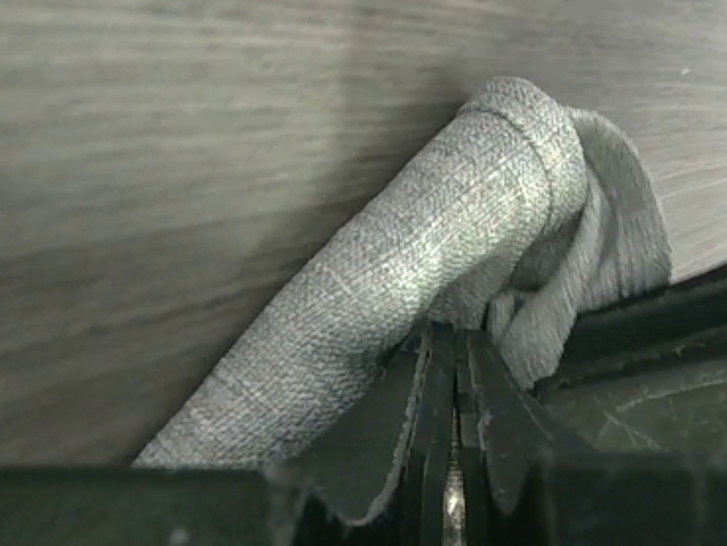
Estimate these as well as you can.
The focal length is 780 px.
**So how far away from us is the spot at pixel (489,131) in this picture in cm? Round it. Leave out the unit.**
13

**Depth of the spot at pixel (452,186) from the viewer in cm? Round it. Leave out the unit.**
13

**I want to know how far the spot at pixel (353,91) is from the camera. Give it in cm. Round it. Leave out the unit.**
13

